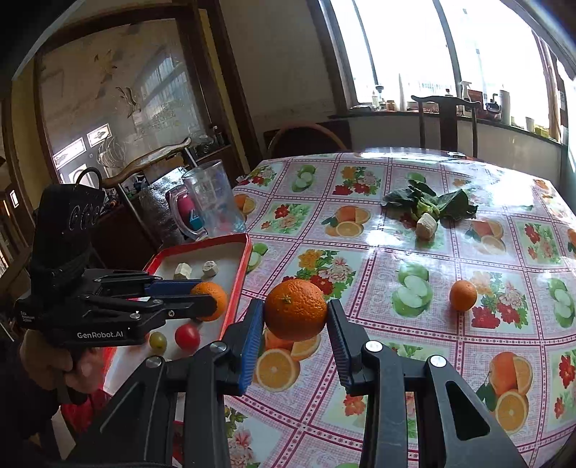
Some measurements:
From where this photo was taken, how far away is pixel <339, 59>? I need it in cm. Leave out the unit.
118.6
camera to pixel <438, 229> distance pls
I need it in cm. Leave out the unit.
30.1
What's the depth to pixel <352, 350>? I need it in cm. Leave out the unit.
7.7
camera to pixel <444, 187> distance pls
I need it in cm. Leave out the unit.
36.0
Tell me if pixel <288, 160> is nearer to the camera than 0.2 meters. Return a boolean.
false
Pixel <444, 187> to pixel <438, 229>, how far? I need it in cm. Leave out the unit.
13.0
